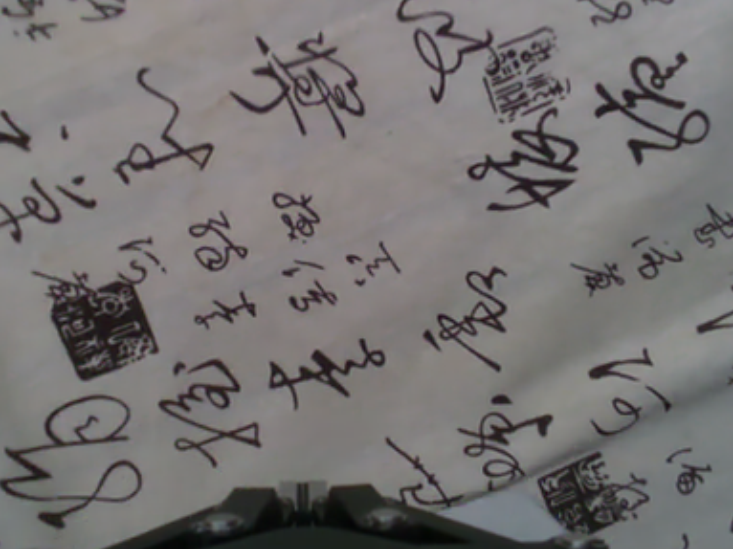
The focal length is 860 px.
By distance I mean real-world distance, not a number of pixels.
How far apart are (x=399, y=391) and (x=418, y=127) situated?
0.329 feet

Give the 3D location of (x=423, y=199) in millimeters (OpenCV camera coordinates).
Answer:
(21, -28, 324)

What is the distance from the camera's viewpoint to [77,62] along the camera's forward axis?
11.46 inches

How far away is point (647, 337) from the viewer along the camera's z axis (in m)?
0.350

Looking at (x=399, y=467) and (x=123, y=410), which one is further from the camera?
(x=399, y=467)

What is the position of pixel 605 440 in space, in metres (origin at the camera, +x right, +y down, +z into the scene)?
(0.096, 0.067, 0.354)

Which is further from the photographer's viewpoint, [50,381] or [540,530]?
[540,530]

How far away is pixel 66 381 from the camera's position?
30.5 centimetres

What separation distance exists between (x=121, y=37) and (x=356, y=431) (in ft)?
0.551

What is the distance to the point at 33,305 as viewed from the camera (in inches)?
11.76

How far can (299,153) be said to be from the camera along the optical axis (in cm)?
31.2

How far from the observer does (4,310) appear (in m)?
0.297

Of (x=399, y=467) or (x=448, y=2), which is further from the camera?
(x=399, y=467)

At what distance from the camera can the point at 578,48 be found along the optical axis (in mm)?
327

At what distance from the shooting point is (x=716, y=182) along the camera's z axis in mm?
347

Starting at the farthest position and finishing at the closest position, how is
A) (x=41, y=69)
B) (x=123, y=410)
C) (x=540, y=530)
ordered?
(x=540, y=530), (x=123, y=410), (x=41, y=69)

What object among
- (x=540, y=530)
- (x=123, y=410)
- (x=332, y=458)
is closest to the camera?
(x=123, y=410)

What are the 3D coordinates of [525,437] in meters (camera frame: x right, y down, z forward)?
(0.062, 0.064, 0.346)

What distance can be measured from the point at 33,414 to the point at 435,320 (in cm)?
15.1

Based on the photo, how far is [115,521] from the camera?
0.317 metres

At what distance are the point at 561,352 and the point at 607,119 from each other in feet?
0.300

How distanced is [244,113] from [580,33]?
0.129 m

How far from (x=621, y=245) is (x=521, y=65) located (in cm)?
8.0
